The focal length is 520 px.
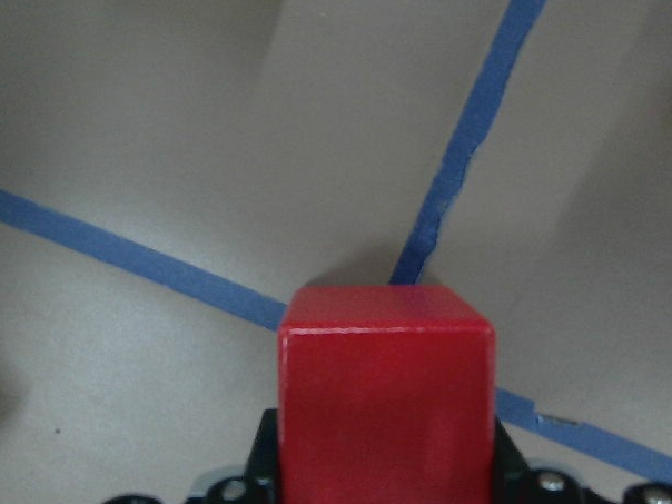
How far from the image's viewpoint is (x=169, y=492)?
175mm

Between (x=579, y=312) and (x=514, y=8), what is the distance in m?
0.10

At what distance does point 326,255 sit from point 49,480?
122mm

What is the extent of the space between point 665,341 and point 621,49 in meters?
0.09

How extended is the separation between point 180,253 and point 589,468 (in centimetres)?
15.1

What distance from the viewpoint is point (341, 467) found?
0.384 feet

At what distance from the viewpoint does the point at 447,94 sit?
15.8cm

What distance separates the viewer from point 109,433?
17.3cm

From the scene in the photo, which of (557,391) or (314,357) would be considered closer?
(314,357)

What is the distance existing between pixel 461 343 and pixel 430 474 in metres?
0.03

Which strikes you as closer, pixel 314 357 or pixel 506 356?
pixel 314 357

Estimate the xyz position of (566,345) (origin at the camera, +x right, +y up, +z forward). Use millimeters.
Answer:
(74, -30, 165)

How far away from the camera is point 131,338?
0.17m

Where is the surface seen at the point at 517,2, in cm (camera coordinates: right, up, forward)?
(5.4, 7.5, 15.4)

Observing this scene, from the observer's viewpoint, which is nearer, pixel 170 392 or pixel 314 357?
pixel 314 357

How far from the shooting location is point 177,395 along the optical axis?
0.562 ft

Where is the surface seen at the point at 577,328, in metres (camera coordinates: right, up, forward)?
(0.077, -0.024, 0.165)

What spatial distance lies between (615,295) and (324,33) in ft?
0.40

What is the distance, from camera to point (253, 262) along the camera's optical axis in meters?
0.17

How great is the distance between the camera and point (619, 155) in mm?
158

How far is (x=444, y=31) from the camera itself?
0.16 meters
